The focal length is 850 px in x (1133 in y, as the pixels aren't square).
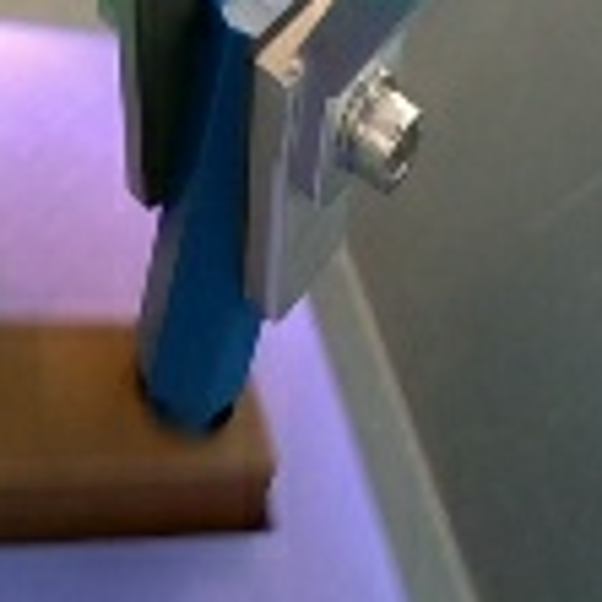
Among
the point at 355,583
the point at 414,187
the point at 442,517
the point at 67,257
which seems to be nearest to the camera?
the point at 355,583

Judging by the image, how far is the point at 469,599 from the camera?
24.4 centimetres

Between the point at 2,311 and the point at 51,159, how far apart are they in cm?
4.3

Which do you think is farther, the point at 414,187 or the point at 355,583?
the point at 414,187

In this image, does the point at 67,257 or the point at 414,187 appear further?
the point at 414,187

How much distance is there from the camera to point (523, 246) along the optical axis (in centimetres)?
25.8

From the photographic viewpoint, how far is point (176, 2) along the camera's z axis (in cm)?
13.8

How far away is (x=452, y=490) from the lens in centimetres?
25.7

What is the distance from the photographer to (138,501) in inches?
5.90

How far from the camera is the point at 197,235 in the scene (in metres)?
0.152

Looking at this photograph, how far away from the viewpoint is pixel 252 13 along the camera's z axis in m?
0.141

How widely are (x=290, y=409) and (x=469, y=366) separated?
95mm

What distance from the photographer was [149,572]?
0.486 feet

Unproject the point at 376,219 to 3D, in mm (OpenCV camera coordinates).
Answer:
(26, -21, 308)

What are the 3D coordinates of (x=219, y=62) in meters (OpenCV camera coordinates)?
(-0.013, -0.029, 0.138)

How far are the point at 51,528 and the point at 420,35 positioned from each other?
20.9cm

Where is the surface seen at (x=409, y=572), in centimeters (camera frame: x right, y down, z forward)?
(3.0, 5.8, 24.2)

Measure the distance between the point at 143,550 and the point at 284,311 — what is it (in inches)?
1.63

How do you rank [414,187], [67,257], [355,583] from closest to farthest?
[355,583] < [67,257] < [414,187]

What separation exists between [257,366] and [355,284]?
123mm

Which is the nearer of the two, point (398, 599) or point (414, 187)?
point (398, 599)

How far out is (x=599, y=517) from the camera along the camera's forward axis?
22.2 centimetres

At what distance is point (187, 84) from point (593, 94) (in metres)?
0.143
